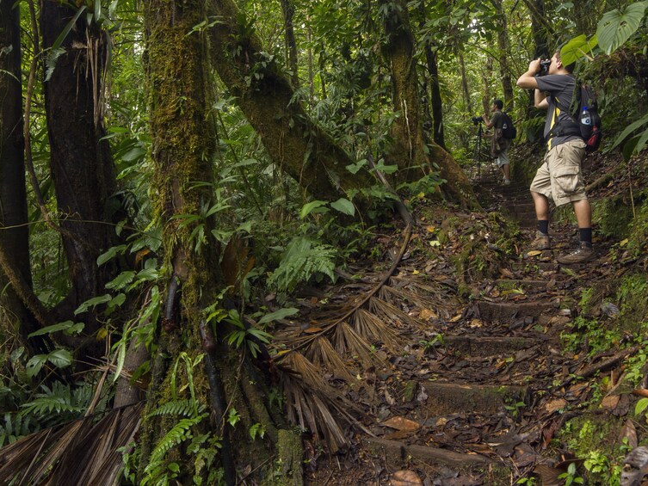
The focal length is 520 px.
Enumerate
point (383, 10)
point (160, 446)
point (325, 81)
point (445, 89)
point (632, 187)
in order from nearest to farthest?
1. point (160, 446)
2. point (632, 187)
3. point (383, 10)
4. point (325, 81)
5. point (445, 89)

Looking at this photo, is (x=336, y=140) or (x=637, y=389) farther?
(x=336, y=140)

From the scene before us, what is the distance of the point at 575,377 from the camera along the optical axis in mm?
3068

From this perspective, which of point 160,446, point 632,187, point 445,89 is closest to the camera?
point 160,446

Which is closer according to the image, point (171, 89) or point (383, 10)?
point (171, 89)

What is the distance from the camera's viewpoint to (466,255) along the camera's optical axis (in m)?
4.88

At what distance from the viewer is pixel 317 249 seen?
14.5 ft

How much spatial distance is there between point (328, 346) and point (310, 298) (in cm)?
85

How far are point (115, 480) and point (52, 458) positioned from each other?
36 cm

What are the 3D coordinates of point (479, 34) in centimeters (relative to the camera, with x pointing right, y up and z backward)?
(243, 325, -820)

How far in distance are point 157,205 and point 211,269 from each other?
0.46 metres

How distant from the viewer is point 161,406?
262 cm

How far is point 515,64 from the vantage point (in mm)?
11293

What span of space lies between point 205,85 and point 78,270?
5.75 ft

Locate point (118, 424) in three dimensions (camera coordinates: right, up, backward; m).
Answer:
(-1.12, -0.99, -2.85)

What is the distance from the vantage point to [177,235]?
2.74 m

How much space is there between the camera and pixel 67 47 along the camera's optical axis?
3793mm

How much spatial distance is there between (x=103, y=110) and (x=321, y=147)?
2.40 m

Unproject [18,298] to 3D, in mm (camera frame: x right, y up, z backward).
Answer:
(-2045, -369, -3510)

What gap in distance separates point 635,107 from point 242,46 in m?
4.77

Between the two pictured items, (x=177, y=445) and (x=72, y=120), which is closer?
(x=177, y=445)

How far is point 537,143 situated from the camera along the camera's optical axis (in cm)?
1041

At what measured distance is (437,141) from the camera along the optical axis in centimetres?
982
